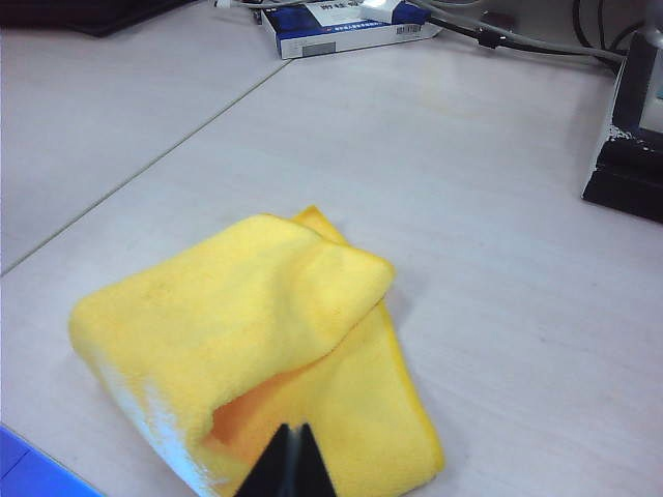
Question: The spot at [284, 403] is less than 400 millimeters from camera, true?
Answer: yes

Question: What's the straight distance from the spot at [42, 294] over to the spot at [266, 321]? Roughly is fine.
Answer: approximately 167 millimeters

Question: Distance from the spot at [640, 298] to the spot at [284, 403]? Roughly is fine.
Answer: approximately 229 millimeters

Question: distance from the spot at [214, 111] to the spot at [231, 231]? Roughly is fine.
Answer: approximately 201 millimeters

